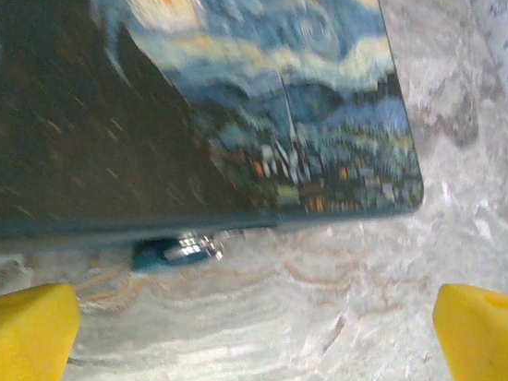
If a loop walks image rows from top to bottom, which of the starry night painting @ (131, 80) or the metal hasp @ (178, 251) does it hit last?
The metal hasp
After a quarter turn clockwise of the image, which of the starry night painting @ (131, 80) or the metal hasp @ (178, 251) lies closer to the right edge?
The starry night painting
If an ultrasonic sensor beside the lens pinged both, which echo would return first: the starry night painting @ (131, 80) or the metal hasp @ (178, 251)?
The starry night painting
